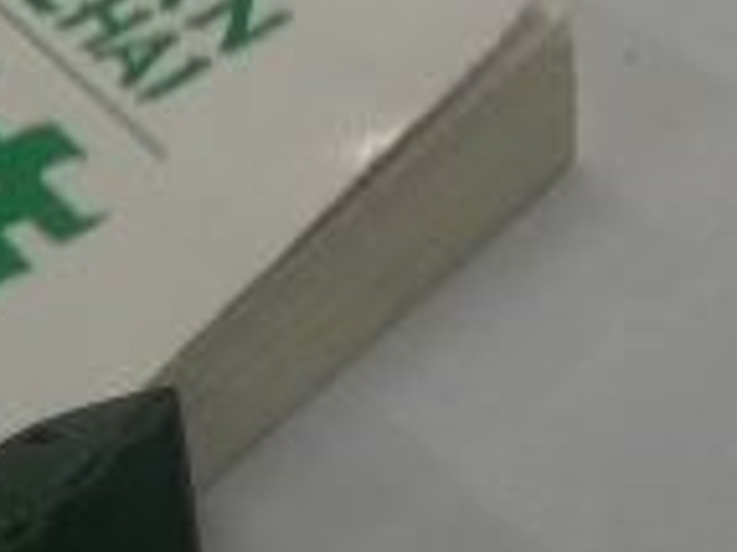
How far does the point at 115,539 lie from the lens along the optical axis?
0.077 m

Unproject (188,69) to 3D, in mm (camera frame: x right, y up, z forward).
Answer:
(-15, 19, 111)

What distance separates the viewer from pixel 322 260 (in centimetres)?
10.2

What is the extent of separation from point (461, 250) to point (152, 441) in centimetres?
4.3

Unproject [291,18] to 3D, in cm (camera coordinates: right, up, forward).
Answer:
(-0.6, 2.4, 11.1)

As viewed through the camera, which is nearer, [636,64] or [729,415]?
[729,415]

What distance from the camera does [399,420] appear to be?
107 mm

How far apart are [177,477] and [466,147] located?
0.041m

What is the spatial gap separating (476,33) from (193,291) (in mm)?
34

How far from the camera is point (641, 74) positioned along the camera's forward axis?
121 millimetres

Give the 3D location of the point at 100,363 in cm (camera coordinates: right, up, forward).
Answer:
(-1.9, -0.7, 9.0)

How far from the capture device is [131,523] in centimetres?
7.9

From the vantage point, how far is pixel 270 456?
0.356 feet

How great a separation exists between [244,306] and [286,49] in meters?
0.026

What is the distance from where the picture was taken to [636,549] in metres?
0.095

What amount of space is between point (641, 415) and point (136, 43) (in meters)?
0.058

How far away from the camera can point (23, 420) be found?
0.283 ft

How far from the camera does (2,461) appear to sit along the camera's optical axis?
0.258 feet
